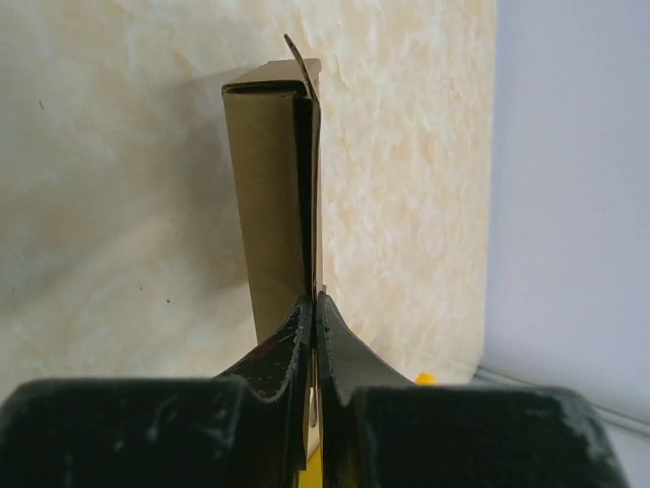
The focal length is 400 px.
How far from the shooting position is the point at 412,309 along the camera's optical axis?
0.474 metres

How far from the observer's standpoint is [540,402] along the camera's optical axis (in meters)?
0.033

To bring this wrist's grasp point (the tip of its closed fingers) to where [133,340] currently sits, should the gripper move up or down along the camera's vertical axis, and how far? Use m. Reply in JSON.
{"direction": "down", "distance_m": 0.024}

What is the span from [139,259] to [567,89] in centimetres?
60.2

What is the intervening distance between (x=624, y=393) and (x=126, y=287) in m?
0.874

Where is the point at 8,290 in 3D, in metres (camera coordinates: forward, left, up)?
(0.146, 0.117, -0.016)

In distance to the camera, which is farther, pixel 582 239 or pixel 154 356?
pixel 582 239

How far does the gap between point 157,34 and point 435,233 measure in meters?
0.387

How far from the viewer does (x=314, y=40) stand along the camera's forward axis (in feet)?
0.837

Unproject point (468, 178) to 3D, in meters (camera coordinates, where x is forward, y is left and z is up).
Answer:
(0.559, -0.203, 0.097)

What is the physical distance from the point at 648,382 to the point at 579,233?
30.4cm

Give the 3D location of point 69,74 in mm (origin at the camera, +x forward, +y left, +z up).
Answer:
(150, 97, 66)

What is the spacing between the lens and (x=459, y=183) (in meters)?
0.531

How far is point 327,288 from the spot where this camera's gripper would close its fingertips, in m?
0.170

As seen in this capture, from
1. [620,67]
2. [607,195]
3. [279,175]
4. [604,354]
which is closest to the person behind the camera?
[279,175]

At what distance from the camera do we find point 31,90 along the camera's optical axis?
5.56 inches

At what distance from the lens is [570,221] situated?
0.631 m

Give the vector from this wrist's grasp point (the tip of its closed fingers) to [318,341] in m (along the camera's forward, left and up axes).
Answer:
(-0.048, -0.002, -0.003)

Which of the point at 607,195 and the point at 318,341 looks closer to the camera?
the point at 318,341

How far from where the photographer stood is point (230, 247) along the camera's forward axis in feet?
0.753

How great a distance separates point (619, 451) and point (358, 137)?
0.774 m

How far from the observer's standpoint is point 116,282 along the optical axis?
0.586ft

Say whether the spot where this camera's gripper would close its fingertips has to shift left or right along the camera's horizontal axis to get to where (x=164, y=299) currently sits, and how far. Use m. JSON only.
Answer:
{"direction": "left", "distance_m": 0.077}

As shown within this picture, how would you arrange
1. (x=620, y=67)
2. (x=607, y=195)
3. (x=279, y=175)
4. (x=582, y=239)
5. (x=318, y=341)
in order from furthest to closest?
(x=582, y=239) → (x=607, y=195) → (x=620, y=67) → (x=279, y=175) → (x=318, y=341)

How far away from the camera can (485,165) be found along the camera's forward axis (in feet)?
2.024

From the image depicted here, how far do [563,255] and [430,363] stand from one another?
0.311 meters

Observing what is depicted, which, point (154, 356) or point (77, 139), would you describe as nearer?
point (77, 139)
